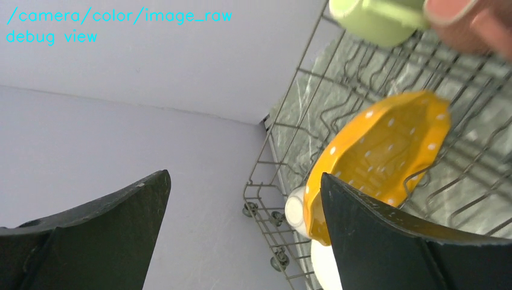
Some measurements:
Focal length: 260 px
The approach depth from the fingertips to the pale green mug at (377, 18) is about 9.5 in.
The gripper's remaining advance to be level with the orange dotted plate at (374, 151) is 3.3 in.
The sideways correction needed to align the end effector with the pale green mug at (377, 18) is 6.0 in to the right.
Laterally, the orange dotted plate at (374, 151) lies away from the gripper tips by 5.0 in to the right.
